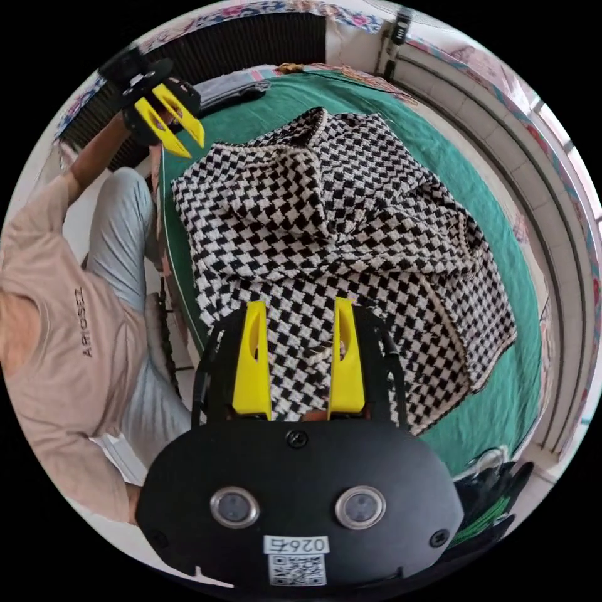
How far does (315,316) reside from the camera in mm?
259

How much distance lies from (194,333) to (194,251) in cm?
13.1

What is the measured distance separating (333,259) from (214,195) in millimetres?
232

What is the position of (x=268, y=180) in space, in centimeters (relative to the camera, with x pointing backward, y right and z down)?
(-24.7, -5.7, -21.2)

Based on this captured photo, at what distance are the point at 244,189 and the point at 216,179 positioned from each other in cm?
7.9

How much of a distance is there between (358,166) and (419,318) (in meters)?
0.29

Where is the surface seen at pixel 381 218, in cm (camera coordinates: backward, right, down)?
(-24.8, 12.7, -14.4)

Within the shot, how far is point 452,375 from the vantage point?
0.21 m

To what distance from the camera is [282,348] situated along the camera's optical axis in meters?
0.25

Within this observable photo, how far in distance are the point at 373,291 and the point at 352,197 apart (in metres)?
0.15

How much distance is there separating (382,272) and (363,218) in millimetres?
87

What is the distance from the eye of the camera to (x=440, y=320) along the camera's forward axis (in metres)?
0.23

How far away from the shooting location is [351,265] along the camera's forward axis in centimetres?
24.2

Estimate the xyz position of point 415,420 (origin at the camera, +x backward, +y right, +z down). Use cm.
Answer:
(-22.4, 18.7, 18.5)

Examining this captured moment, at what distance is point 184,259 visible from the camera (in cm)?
27.4

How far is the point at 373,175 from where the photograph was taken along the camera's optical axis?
0.25 m

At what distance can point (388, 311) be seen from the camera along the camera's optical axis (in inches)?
9.99

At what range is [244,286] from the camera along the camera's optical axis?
0.820 ft
